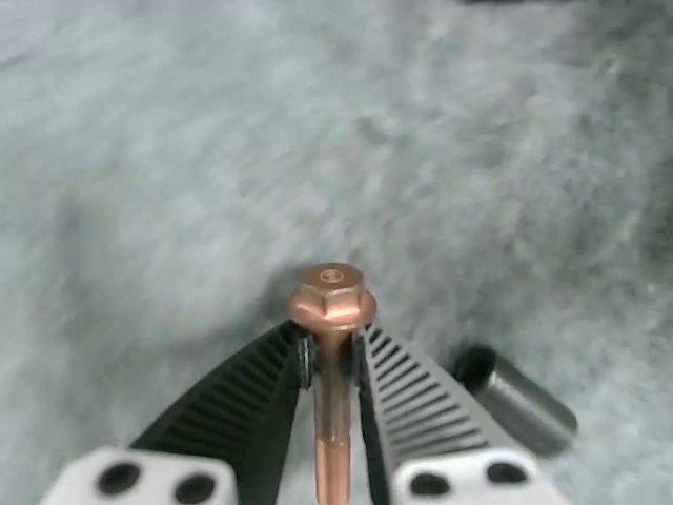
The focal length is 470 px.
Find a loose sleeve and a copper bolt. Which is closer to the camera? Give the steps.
Loose sleeve: at (515, 394), depth: about 13.1 cm
Copper bolt: at (331, 296), depth: about 11.0 cm
Compare the depths: 11.0 < 13.1
Closer: copper bolt
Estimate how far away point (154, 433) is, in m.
0.08
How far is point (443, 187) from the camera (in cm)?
11.5
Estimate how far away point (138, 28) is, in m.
0.10
